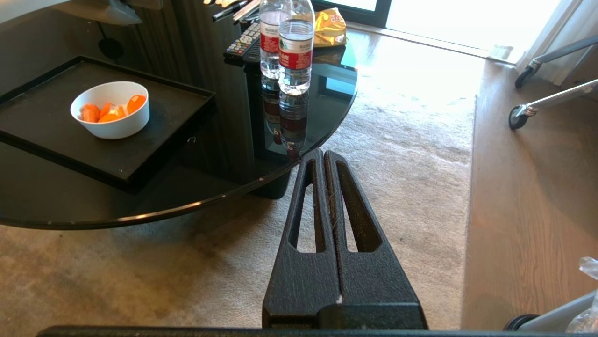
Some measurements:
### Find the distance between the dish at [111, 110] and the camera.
Maybe 0.534 m.

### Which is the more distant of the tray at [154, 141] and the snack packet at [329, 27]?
Looks like the snack packet.

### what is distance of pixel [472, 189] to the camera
Depth: 1.041 m.

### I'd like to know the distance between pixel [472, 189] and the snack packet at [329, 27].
Close to 0.734 m.

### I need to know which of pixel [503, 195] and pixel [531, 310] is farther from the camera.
I think pixel [503, 195].

